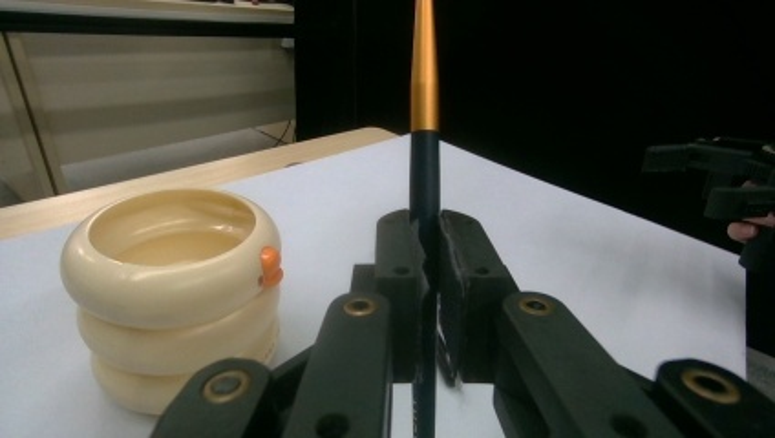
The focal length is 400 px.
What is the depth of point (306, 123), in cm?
150.5
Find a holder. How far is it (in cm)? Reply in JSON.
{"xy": [174, 292], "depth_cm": 17.5}
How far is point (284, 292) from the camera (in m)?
0.31
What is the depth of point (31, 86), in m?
1.13
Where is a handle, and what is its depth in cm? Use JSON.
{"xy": [424, 181], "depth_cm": 9.0}
